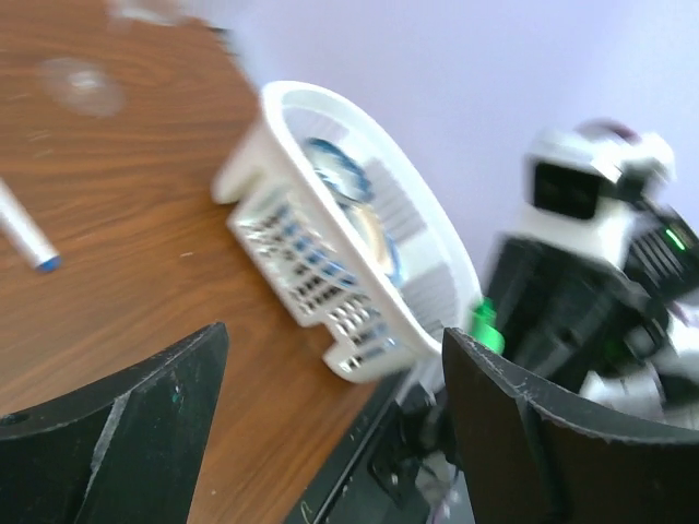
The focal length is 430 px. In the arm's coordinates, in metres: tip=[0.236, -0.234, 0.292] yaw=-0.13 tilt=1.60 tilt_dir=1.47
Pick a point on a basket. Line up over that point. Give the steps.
Basket: pixel (317, 262)
Going straight down, the gripper lands at: (54, 506)
Offset right in the picture ≈ 0.140 m
Offset up in the picture ≈ 0.269 m
Picture right, in the arm's axes = (cos(yaw), sin(yaw)) = (cos(-0.13), sin(-0.13)) = (0.992, -0.130)
Picture up, in the arm's axes = (-sin(yaw), cos(yaw)) = (0.130, 0.992)
Move = offset right × picture right + offset up × picture up = 0.140 × (0.992, -0.130) + 0.269 × (0.130, 0.992) = (0.174, 0.249) m
New position = tip + move = (0.236, -0.234) + (0.174, 0.249) = (0.410, 0.015) m
Length of the move = √(0.174² + 0.249²) = 0.304 m
Already lined up (within 0.02 m)? 0.304 ≥ 0.02, so no
